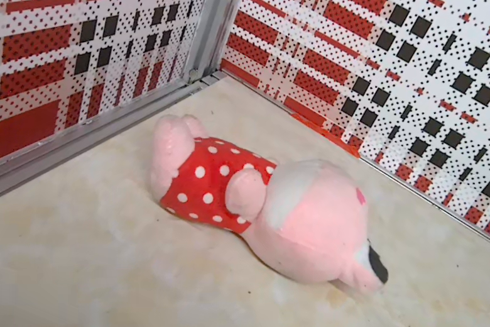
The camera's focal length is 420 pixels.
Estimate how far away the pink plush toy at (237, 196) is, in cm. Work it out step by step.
Physical size ≈ 17.1 cm
Opposite edges: (151, 167), (367, 240)
Size in the image = √((367 − 151)² + (240 − 167)²) = 228 px
Distance = focal length × physical size / size in the image = 420 × 17.1 / 228 = 31.5 cm
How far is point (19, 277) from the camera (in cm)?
26.9
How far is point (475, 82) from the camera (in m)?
0.541
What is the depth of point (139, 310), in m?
0.283
